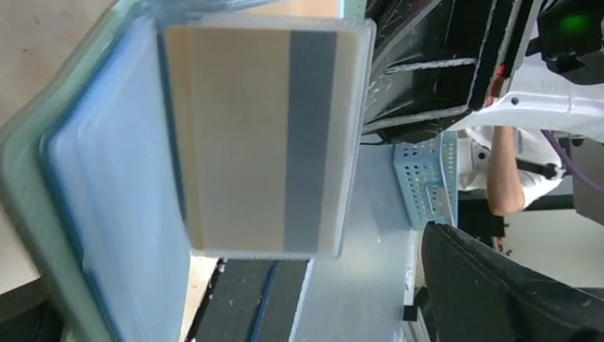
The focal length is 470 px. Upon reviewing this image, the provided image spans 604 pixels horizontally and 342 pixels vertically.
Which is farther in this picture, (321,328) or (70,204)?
(321,328)

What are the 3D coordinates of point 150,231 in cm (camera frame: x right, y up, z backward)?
(-3.2, -1.3, -9.9)

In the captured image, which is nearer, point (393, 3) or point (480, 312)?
point (480, 312)

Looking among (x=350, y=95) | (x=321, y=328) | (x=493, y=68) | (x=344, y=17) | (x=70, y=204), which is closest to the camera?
(x=70, y=204)

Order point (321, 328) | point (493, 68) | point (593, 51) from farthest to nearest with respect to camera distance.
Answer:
point (321, 328) → point (593, 51) → point (493, 68)

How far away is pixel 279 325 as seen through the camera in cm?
38.1

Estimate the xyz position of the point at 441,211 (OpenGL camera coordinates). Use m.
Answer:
(0.255, -0.075, -0.867)

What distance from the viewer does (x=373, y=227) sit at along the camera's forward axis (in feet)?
2.24

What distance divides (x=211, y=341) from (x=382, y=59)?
0.21 metres

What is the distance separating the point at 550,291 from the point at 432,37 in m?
0.14

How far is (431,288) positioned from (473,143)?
1390 millimetres

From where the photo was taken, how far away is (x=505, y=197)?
1356 mm

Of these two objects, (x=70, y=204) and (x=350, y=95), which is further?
(x=350, y=95)

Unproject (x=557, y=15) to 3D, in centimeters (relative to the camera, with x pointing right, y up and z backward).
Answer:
(15.4, 9.4, -28.5)

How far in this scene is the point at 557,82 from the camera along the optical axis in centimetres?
43.7

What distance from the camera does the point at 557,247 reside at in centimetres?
495.3

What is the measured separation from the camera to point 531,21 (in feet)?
0.68

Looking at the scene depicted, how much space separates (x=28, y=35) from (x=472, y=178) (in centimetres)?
146.2

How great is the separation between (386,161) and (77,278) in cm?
75.0

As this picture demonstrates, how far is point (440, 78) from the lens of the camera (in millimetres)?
215

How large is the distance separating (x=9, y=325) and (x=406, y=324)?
80.1 centimetres

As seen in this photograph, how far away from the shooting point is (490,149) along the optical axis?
4.646ft

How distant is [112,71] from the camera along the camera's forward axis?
81mm
